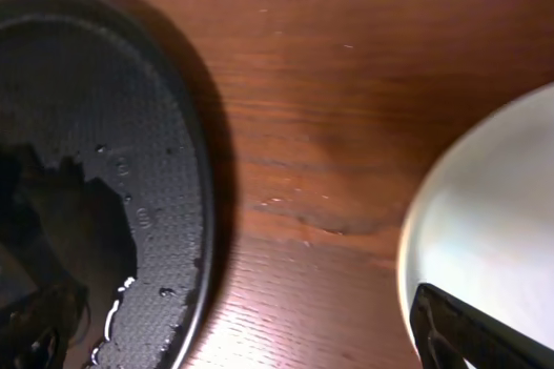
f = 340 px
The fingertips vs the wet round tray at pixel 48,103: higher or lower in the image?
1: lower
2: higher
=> 1
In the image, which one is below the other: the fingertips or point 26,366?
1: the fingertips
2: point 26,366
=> 2
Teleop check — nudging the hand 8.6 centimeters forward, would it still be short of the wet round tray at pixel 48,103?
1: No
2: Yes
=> 2
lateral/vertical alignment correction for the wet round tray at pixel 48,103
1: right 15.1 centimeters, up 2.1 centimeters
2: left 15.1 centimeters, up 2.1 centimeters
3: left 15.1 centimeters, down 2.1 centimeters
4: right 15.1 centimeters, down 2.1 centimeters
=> 2
